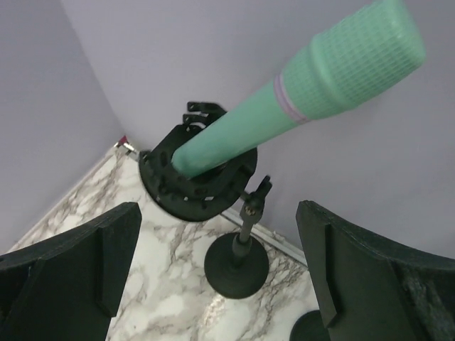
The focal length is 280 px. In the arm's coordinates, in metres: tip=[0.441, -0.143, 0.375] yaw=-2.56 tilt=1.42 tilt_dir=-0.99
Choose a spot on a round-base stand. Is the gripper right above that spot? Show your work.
Round-base stand: at (236, 280)
Going straight down, the gripper lands at: (224, 298)
Offset right in the image ≈ 0.020 m
Offset up in the image ≈ 0.025 m
Image right, in the arm's axes = (cos(yaw), sin(yaw)) = (cos(-2.56), sin(-2.56)) = (-0.836, -0.549)
Image up, in the arm's axes = (-sin(yaw), cos(yaw)) = (0.549, -0.836)
Move = offset right × image right + offset up × image up = 0.020 × (-0.836, -0.549) + 0.025 × (0.549, -0.836) = (-0.003, -0.032) m
Goal = tip + move = (0.441, -0.143) + (-0.003, -0.032) = (0.438, -0.175) m
Length of the move = √((-0.003)² + (-0.032)²) = 0.032 m
Lined up (within 0.02 m)? 0.032 ≥ 0.02, so no
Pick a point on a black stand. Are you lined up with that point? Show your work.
Black stand: at (236, 264)
Going straight down, the gripper lands at: (224, 298)
Offset right in the image ≈ 0.020 m
Offset up in the image ≈ 0.048 m
Image right, in the arm's axes = (cos(yaw), sin(yaw)) = (cos(-2.56), sin(-2.56)) = (-0.836, -0.549)
Image up, in the arm's axes = (-sin(yaw), cos(yaw)) = (0.549, -0.836)
Move = offset right × image right + offset up × image up = 0.020 × (-0.836, -0.549) + 0.048 × (0.549, -0.836) = (0.010, -0.051) m
Goal = tip + move = (0.441, -0.143) + (0.010, -0.051) = (0.451, -0.194) m
Length of the move = √(0.010² + (-0.051)²) = 0.052 m
Lined up (within 0.02 m)? 0.052 ≥ 0.02, so no
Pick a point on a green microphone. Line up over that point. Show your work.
Green microphone: at (351, 62)
Going straight down, the gripper lands at: (224, 298)
Offset right in the image ≈ 0.063 m
Offset up in the image ≈ 0.051 m
Image right, in the arm's axes = (cos(yaw), sin(yaw)) = (cos(-2.56), sin(-2.56)) = (-0.836, -0.549)
Image up, in the arm's axes = (-sin(yaw), cos(yaw)) = (0.549, -0.836)
Move = offset right × image right + offset up × image up = 0.063 × (-0.836, -0.549) + 0.051 × (0.549, -0.836) = (-0.025, -0.077) m
Goal = tip + move = (0.441, -0.143) + (-0.025, -0.077) = (0.416, -0.220) m
Length of the move = √((-0.025)² + (-0.077)²) = 0.081 m
Lined up already (within 0.02 m)? 0.081 ≥ 0.02, so no
